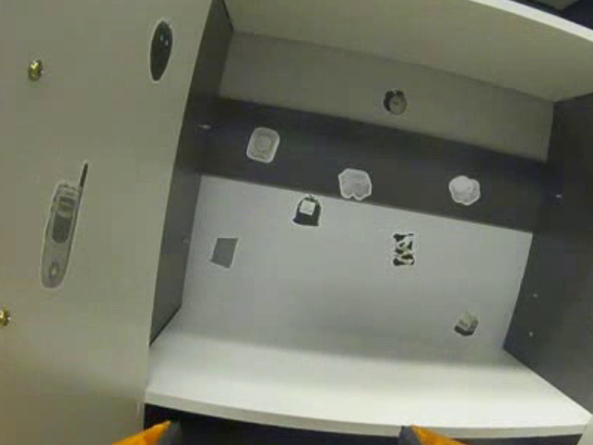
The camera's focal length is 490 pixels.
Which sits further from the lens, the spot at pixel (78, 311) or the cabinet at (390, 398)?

the cabinet at (390, 398)

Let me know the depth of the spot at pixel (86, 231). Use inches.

approx. 8.1 in

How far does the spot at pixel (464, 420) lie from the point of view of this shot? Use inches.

approx. 15.0 in

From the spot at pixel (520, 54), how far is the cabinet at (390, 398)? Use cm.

approx. 44.1 cm

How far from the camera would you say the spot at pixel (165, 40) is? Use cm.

approx. 25.9 cm

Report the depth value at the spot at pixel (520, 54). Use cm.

approx. 46.6 cm

